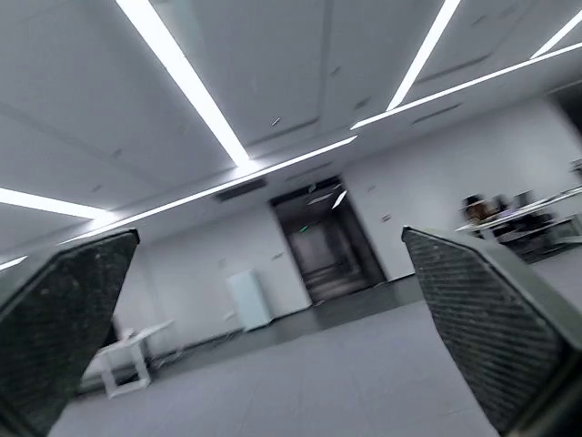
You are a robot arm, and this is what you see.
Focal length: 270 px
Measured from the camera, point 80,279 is 0.065 m away.
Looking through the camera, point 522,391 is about 0.051 m away.
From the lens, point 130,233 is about 0.090 m away.
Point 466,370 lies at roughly 0.069 m from the camera.
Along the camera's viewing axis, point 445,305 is 0.074 m out.
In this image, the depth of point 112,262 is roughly 0.079 m.
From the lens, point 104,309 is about 0.075 m away.
